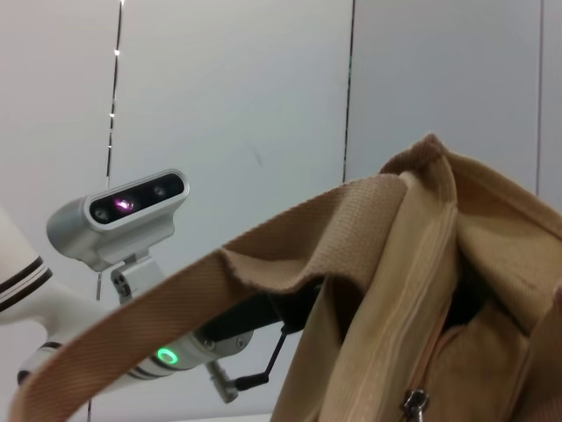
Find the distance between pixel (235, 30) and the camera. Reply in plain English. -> Approximately 0.874 m.
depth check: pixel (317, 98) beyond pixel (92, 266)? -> yes
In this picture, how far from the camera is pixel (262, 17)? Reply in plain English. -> 0.893 m, roughly.
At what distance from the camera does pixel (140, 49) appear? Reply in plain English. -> Depth: 0.816 m.
